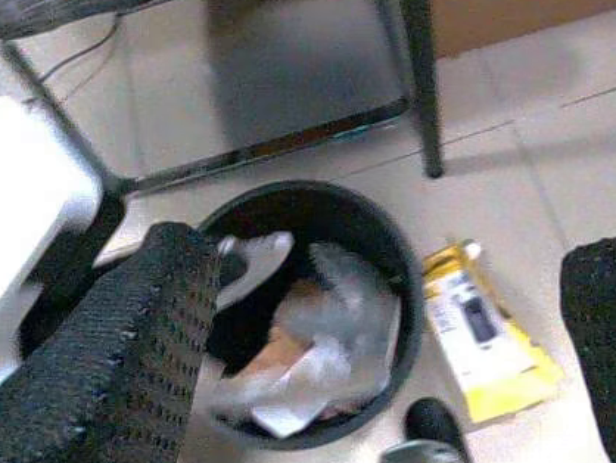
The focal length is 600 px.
I want to know how far the spot at pixel column 370, row 378 is from the camera. A rough figure will do.
69 cm.
Work out how far the spot at pixel column 87, row 385 is from the spot at pixel column 47, row 196. A rough figure will do.
10 cm.
Estimate the distance that separates the spot at pixel column 127, row 322 and the spot at pixel column 316, row 308. A rough figure will do.
64 cm.
